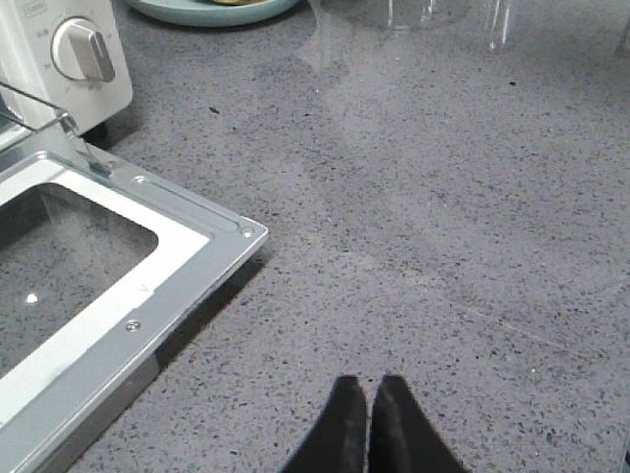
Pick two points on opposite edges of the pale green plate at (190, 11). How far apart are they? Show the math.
Actual span ≈ 14.5 cm
Edge pixels: (132, 6), (292, 6)
Apparent span = 292 - 132 = 160 px
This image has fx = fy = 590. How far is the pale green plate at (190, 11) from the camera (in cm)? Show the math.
Depth = focal length × actual span / apparent span = 590 × 14.5 / 160 = 53.5 cm
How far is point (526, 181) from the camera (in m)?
0.40
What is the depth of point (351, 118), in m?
0.45
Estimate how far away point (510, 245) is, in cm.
36.0
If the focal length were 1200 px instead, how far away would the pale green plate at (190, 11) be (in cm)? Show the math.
Depth = focal length × actual span / apparent span = 1200 × 14.5 / 160 = 108.8 cm
